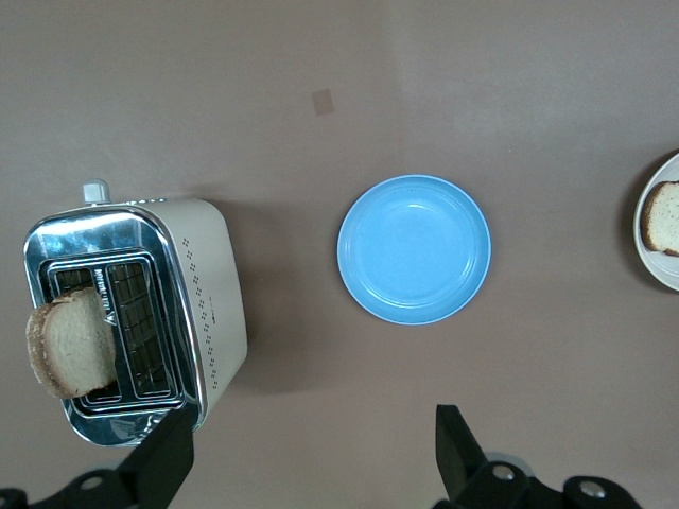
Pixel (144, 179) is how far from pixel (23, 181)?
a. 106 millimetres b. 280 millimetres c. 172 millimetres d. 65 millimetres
c
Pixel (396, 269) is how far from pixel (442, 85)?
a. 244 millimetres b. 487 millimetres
a
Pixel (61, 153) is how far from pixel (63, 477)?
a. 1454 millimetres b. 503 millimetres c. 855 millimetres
b
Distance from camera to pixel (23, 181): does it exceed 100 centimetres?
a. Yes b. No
b
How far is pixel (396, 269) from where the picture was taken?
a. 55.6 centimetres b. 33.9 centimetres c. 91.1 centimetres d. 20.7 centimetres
a
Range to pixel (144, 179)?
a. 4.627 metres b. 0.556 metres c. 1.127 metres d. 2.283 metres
b
